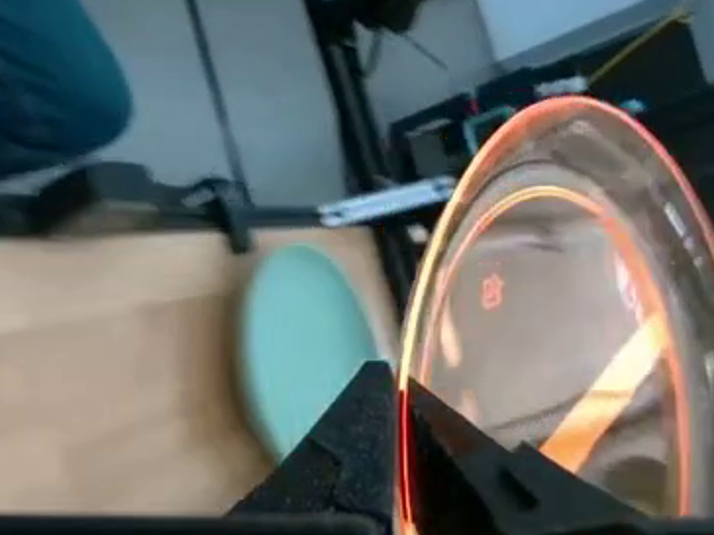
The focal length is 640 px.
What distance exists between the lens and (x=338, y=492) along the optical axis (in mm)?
63

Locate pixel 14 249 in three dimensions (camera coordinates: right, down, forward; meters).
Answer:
(-0.166, -0.009, 0.300)

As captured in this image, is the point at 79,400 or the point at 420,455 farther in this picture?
the point at 79,400

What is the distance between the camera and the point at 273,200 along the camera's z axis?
1.763ft

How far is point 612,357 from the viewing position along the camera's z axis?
16.7 centimetres

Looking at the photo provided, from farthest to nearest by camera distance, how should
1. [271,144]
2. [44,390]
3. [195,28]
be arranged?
[271,144] → [195,28] → [44,390]

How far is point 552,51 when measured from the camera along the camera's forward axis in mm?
4135

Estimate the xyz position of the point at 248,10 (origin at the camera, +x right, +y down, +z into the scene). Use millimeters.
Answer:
(-381, -893, 2212)

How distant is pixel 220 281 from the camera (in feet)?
1.447

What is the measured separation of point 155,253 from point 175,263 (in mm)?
18

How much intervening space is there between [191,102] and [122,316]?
60.13 inches

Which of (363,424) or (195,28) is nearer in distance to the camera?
(363,424)

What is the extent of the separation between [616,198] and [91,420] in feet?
0.869

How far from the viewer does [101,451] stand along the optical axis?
313 millimetres

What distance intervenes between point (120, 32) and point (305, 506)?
1.734 metres

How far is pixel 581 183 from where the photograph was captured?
161 mm

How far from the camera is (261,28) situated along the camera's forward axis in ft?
7.420

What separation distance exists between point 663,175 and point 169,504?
0.295 meters

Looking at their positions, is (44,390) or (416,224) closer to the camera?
(44,390)

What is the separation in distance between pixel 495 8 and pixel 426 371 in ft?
15.057

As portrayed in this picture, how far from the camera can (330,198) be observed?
2.095 feet

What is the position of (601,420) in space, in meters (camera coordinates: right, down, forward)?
(0.061, 0.038, 0.161)

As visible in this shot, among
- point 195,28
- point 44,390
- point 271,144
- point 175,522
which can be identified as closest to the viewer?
point 175,522
